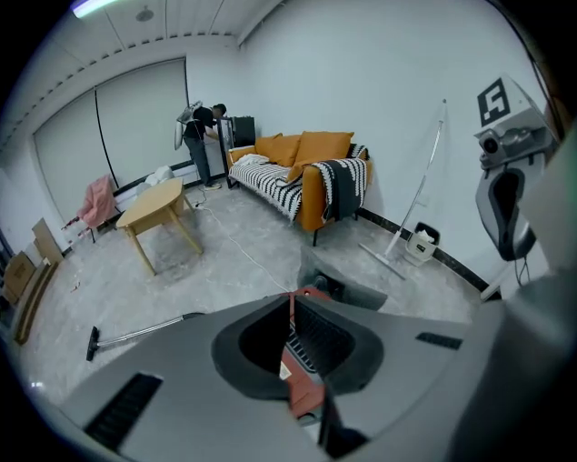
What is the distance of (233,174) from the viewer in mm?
1662

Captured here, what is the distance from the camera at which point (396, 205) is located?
94.5 centimetres

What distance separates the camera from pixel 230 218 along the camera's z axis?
4.282 ft

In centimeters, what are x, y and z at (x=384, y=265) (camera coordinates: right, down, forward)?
(64.6, 23.0, 80.1)

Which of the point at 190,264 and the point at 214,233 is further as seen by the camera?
the point at 214,233

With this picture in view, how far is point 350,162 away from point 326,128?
694 mm

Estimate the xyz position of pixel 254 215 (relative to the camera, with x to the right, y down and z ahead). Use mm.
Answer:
(-329, -147, 1323)

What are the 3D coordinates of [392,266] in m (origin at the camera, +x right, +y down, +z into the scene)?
(0.699, 0.236, 0.777)

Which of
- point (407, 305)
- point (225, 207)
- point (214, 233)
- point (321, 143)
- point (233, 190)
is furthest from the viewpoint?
point (233, 190)

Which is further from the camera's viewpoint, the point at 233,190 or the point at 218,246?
the point at 233,190

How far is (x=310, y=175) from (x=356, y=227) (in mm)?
739

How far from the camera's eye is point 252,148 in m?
1.714

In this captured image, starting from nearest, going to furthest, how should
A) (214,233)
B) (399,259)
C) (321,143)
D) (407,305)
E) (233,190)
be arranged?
1. (407,305)
2. (399,259)
3. (321,143)
4. (214,233)
5. (233,190)

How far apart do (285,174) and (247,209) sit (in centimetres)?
63.2

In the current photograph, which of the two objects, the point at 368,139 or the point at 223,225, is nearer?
the point at 368,139

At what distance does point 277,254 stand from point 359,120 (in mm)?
1244

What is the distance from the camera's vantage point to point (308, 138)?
1.086m

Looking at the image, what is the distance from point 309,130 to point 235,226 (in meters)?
1.283

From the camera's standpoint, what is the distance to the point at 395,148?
76.3 centimetres

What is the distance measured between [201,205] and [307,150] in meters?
1.405

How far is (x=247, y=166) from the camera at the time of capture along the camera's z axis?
1.451 m

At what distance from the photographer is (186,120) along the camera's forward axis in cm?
137.5

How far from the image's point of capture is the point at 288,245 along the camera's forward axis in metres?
0.994
